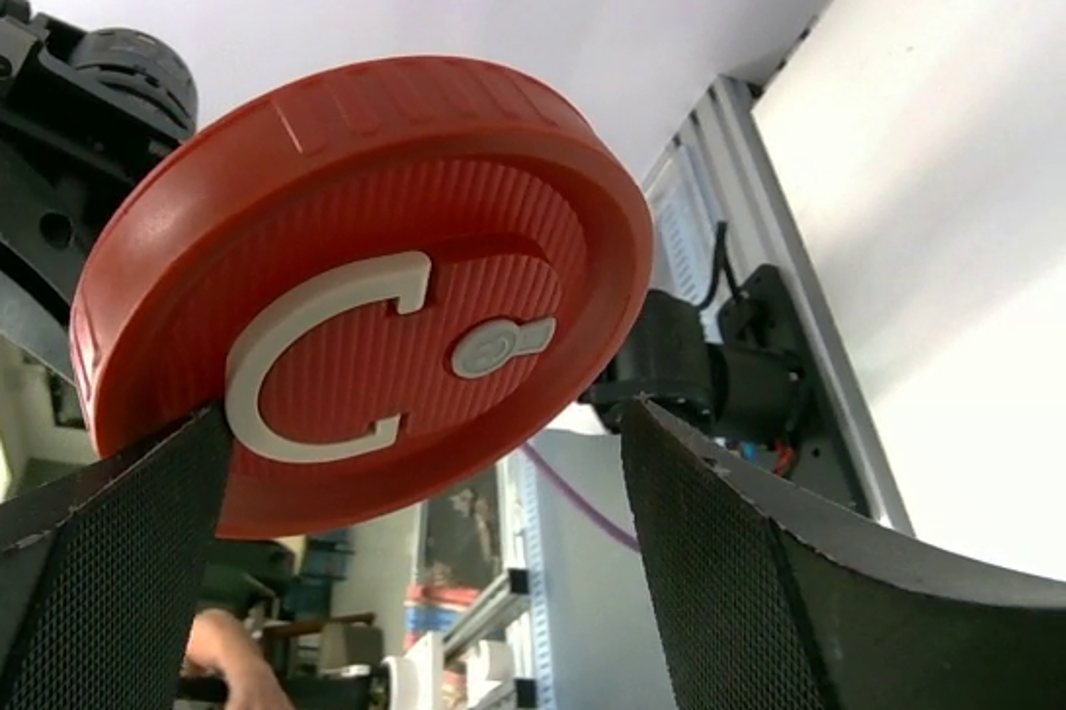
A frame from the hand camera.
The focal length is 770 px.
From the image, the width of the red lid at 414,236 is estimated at 9.6 cm.
